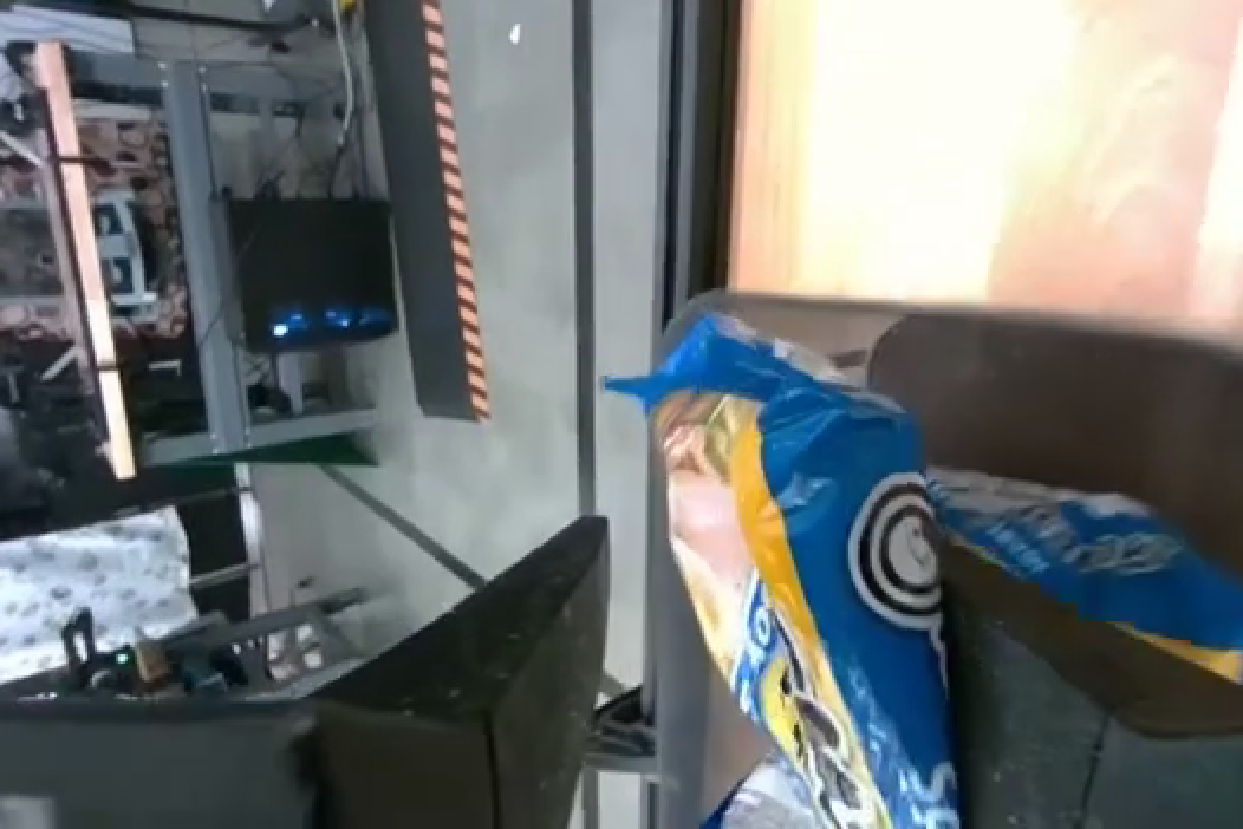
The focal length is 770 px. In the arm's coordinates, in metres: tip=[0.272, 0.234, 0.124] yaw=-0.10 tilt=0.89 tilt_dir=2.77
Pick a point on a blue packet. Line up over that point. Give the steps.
Blue packet: at (816, 579)
Going straight down, the gripper lands at: (1102, 440)
Gap right in the image ≈ 0.021 m, after correcting for the viewing angle (in raw pixels, the point is left of the landing spot)
Gap up in the image ≈ 0.003 m
Image right, in the arm's axes = (cos(yaw), sin(yaw)) = (cos(-0.10), sin(-0.10)) = (0.995, -0.100)
Image up, in the arm's axes = (-sin(yaw), cos(yaw)) = (0.100, 0.995)
Move = gap right × image right + gap up × image up = 0.021 × (0.995, -0.100) + 0.003 × (0.100, 0.995) = (0.021, 0.001) m
Target = tip + move = (0.272, 0.234) + (0.021, 0.001) = (0.293, 0.235) m
Length of the move = √(0.021² + 0.001²) = 0.021 m
Already lined up (within 0.02 m)? 0.021 ≥ 0.02, so no
